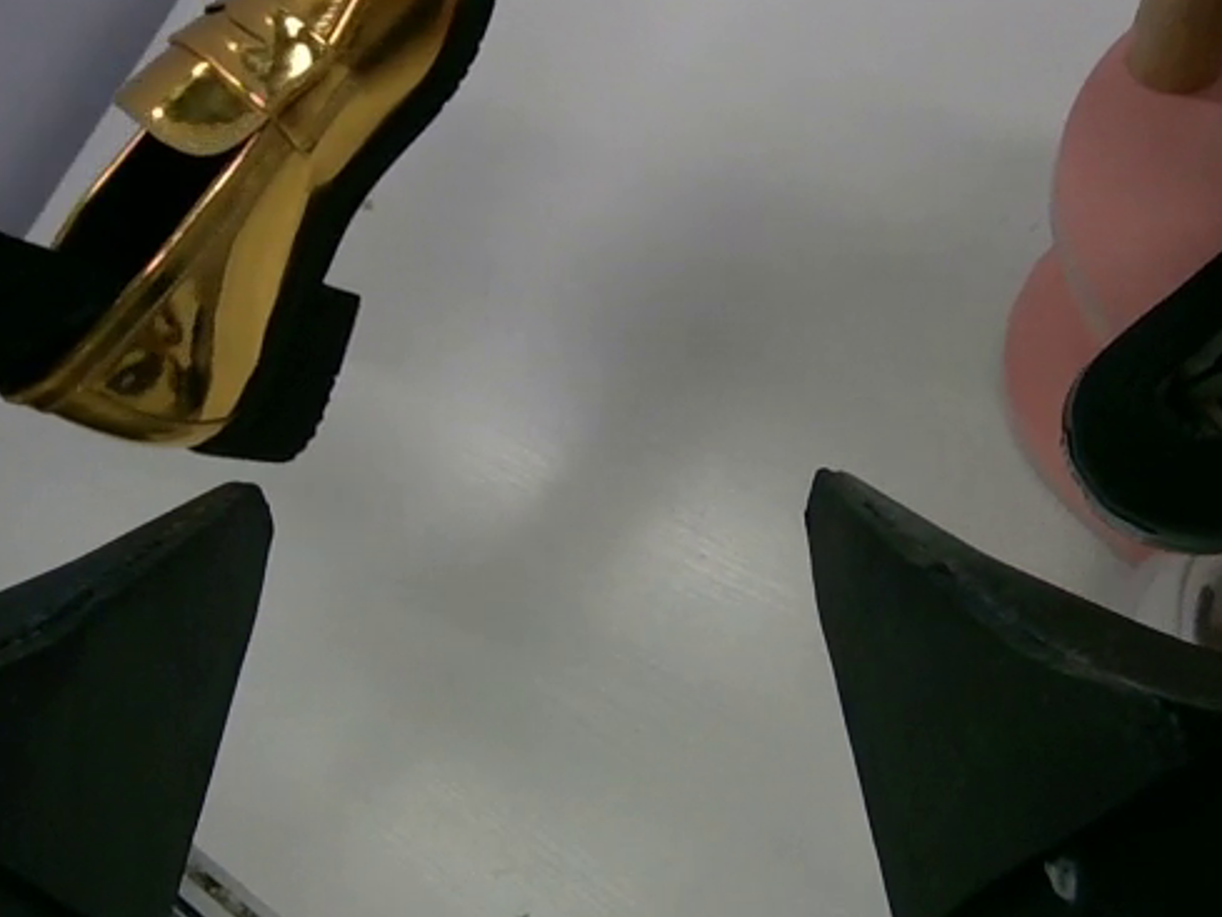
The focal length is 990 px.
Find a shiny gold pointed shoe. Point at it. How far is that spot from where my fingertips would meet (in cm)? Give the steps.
Where the fingertips would meet: pixel (534, 497), depth ~ 14.9 cm
Shiny gold pointed shoe: pixel (283, 101), depth ~ 29.5 cm
Forward = object depth - fingertip depth = 29.5 - 14.9 = 14.6 cm
Right of the fingertips ~ -8.1 cm
Down from the fingertips ~ -10.0 cm
Straight-line distance = sqrt(forward**2 + right**2 + down**2) = sqrt(14.6**2 + (-8.1)**2 + (-10.0)**2) = 19.5 cm
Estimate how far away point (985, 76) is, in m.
0.544
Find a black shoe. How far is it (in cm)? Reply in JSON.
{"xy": [1218, 418], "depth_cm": 24.0}
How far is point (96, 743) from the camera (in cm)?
9.5
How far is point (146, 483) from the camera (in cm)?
62.3
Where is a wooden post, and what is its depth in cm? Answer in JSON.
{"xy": [1195, 6], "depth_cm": 27.0}
